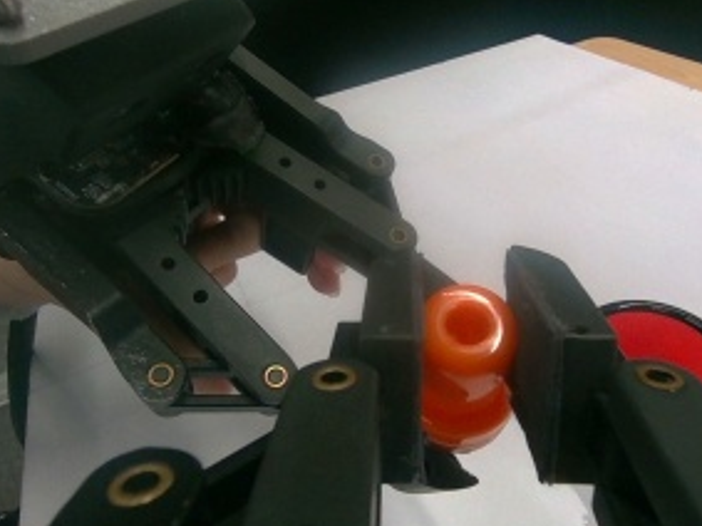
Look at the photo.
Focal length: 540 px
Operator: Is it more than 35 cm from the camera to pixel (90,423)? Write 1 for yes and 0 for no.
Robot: 0
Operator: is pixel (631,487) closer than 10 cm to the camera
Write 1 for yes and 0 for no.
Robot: 1
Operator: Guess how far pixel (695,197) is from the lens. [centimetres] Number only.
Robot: 30.2
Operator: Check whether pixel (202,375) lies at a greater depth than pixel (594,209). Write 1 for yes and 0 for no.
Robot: 0
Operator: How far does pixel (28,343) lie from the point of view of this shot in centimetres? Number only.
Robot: 31.1
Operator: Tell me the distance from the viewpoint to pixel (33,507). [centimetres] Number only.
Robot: 22.5
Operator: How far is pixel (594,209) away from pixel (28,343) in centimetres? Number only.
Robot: 32.7
